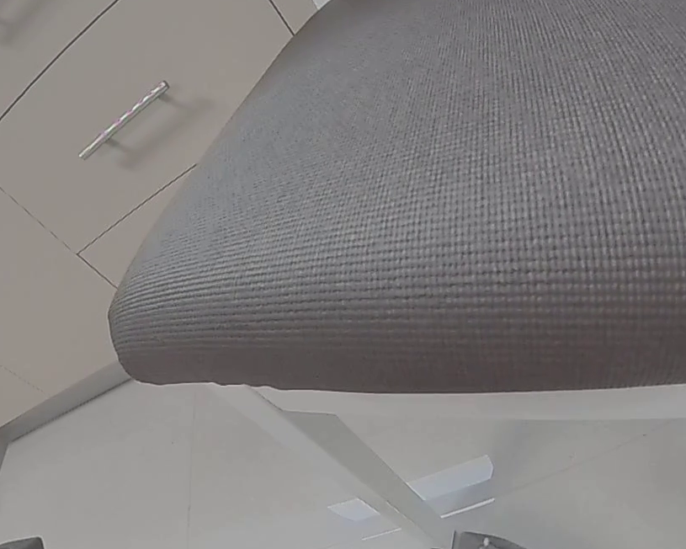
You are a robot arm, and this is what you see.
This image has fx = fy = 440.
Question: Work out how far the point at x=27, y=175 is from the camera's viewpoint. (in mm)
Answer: 509

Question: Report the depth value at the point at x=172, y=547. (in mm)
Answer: 558

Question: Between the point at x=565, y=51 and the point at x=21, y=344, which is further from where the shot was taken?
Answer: point at x=21, y=344

